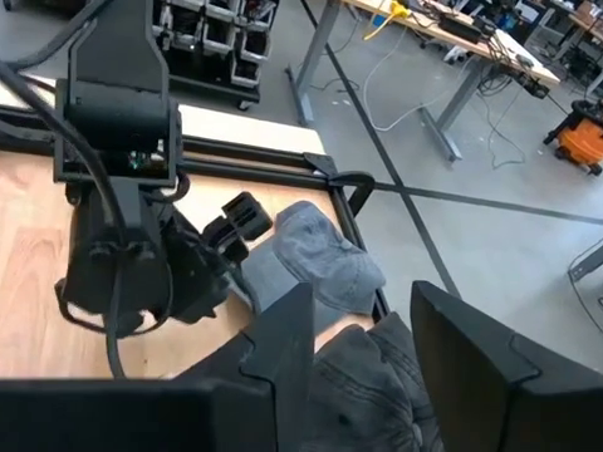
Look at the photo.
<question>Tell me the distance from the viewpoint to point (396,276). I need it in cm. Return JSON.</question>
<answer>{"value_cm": 196.4}</answer>
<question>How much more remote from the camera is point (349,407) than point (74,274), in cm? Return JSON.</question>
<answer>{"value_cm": 8.0}</answer>
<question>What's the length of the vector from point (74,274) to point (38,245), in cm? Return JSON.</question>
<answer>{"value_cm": 28.8}</answer>
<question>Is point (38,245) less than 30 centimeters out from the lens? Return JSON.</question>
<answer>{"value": false}</answer>
